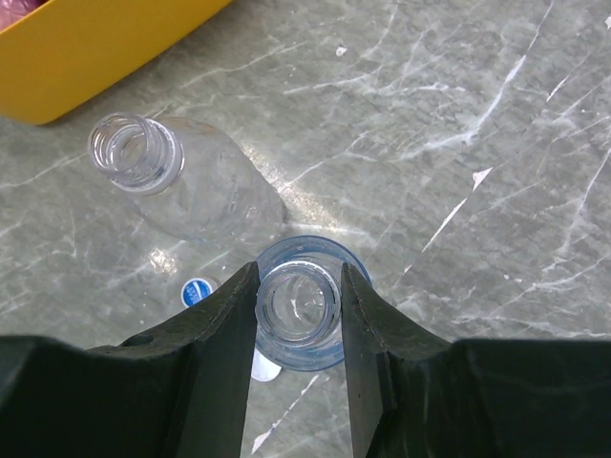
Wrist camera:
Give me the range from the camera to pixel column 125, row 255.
350 mm
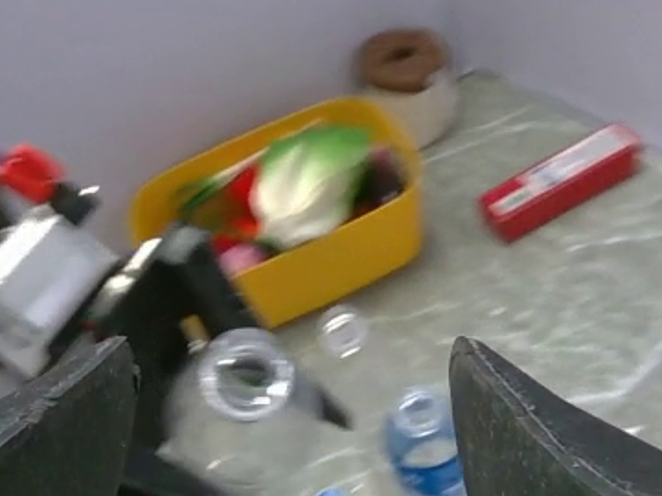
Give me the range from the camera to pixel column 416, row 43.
920 mm
